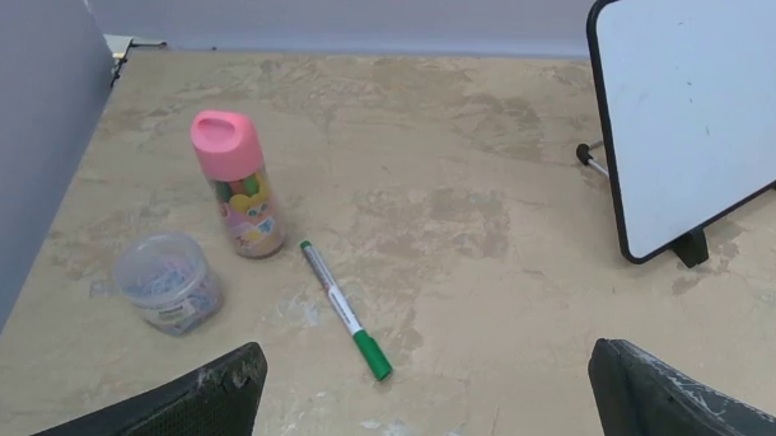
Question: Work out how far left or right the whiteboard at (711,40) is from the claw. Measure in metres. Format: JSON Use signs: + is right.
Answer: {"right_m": 0.201}

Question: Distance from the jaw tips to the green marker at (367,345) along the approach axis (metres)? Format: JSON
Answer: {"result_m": 0.146}

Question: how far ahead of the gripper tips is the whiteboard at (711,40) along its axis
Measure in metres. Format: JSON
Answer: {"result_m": 0.336}

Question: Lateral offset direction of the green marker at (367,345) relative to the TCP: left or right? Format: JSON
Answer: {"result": "left"}

